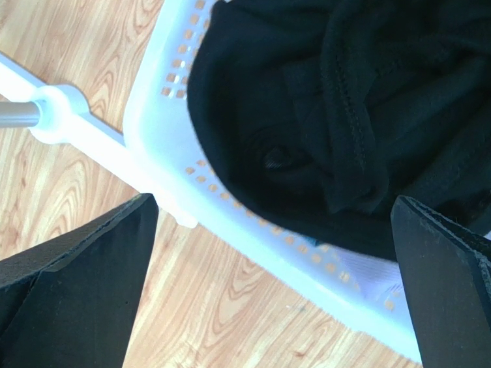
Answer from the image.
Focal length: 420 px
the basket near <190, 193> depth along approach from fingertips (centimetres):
7.8
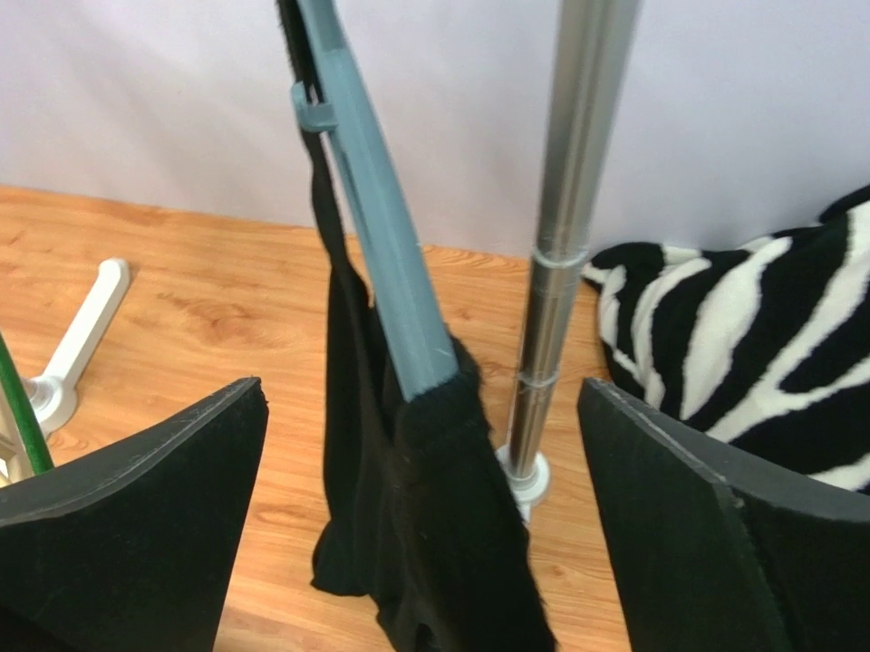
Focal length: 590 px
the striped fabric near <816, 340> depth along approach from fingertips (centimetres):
17.0
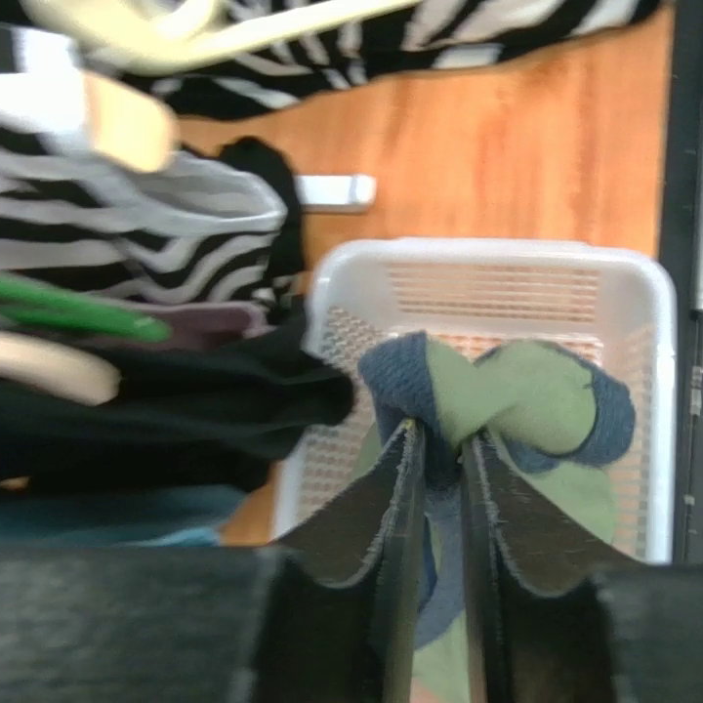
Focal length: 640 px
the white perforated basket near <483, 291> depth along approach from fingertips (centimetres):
29.2
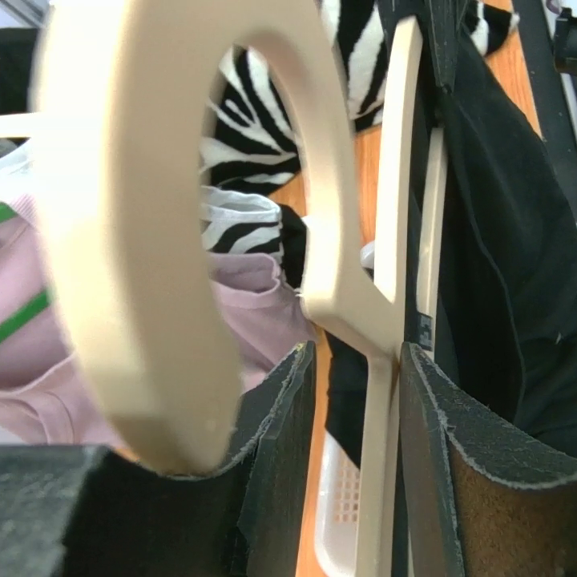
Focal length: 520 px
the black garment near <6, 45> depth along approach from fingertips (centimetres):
28.8
